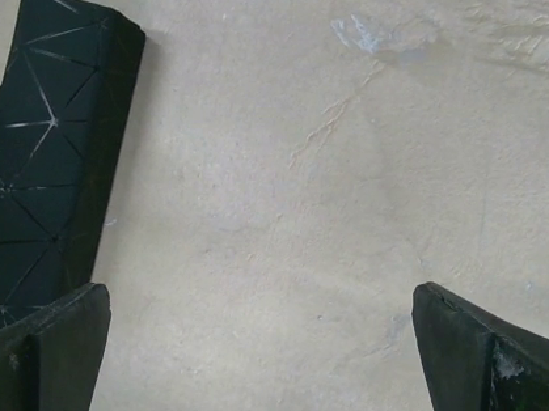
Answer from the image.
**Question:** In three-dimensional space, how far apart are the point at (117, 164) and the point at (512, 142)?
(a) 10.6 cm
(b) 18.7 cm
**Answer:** b

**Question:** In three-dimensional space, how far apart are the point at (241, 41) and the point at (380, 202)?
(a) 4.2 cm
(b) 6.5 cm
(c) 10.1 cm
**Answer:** c

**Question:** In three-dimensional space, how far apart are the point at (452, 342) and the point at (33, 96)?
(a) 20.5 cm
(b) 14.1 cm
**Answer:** a

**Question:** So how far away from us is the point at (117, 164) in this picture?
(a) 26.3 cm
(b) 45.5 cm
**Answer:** a

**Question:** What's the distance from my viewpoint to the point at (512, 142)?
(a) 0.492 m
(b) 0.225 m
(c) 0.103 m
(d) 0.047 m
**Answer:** b

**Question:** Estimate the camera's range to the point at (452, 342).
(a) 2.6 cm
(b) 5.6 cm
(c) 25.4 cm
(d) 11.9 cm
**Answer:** d

